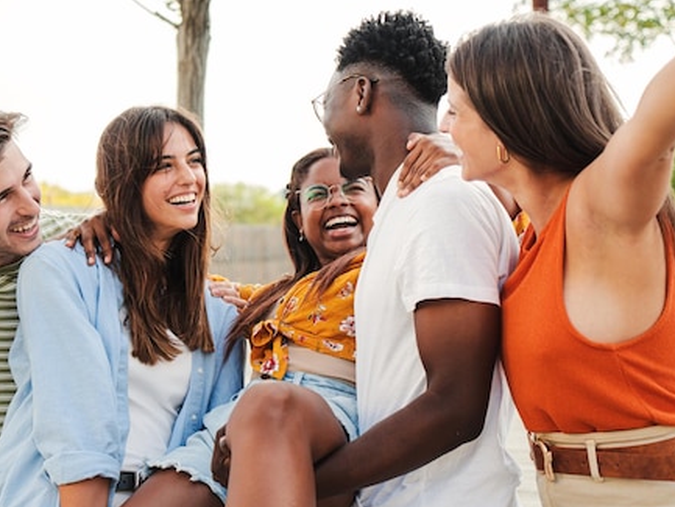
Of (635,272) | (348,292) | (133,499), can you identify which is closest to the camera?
(635,272)

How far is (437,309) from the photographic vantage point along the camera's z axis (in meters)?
2.07

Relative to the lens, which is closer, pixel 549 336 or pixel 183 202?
pixel 549 336

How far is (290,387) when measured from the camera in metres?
2.09

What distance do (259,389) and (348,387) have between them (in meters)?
0.50

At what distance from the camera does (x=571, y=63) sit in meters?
1.98

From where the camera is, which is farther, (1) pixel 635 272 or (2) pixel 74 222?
(2) pixel 74 222

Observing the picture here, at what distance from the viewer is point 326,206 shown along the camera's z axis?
3.03m

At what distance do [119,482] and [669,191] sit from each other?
1.48 metres

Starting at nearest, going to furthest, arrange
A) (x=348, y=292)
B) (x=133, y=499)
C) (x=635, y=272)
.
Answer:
(x=635, y=272), (x=133, y=499), (x=348, y=292)

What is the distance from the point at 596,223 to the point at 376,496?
840 millimetres

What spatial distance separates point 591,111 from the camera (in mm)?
1989

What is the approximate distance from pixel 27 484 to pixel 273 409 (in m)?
0.77

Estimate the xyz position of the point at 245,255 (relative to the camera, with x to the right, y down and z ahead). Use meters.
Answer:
(-1.13, 0.02, 11.91)

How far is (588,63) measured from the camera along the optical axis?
6.64 feet

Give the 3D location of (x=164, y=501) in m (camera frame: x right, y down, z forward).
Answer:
(-0.39, 0.57, 2.22)

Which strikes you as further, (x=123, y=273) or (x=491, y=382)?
(x=123, y=273)

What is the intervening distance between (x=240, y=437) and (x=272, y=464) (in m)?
0.09

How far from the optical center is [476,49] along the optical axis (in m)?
2.06

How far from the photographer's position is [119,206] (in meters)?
2.76

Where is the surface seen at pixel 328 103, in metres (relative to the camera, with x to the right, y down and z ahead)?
(-0.03, -0.41, 2.68)

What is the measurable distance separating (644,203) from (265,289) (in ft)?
4.68

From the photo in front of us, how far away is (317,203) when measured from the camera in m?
3.05
